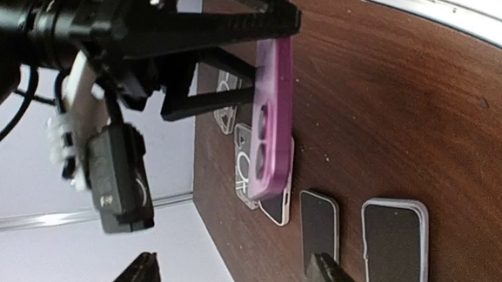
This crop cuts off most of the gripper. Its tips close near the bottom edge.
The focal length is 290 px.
* **sideways move to the phone case at (x=400, y=204):** 151 millimeters right
* **wrist-cam vertical offset from the tool axis to the purple phone:** 33 millimeters up
* **depth at the purple phone:** 113 millimeters
* **lateral correction for the purple phone:** 14 millimeters right
* **the phone case at (x=400, y=204) forward offset from the gripper tips along the gripper's pointing direction:** 114 millimeters
